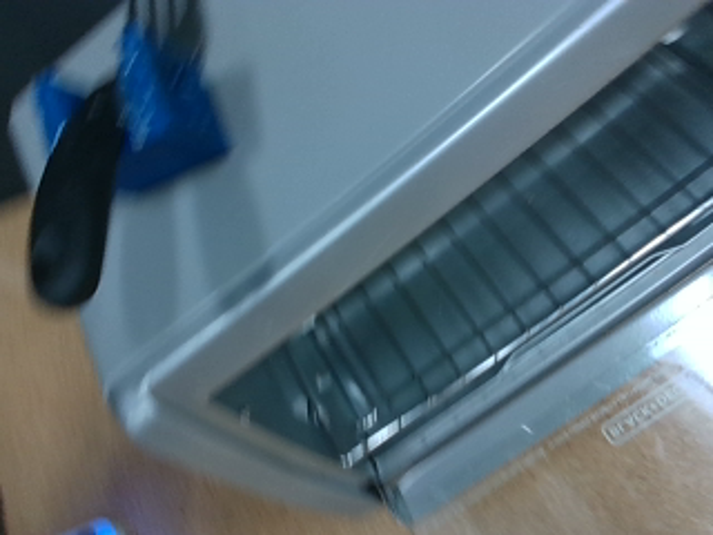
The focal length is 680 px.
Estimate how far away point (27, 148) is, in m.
0.321
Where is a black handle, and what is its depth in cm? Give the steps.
Location: (72, 203)
Endpoints: (41, 187), (109, 198)
Apparent size = √((109 − 41)² + (198 − 187)²) = 69 px
Actual size ≈ 2.0 cm
Distance from the camera = focal length × actual size ÷ apparent size = 680 × 2.0 ÷ 69 = 19.7 cm
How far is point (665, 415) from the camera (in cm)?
39.1
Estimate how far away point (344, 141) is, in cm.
23.8
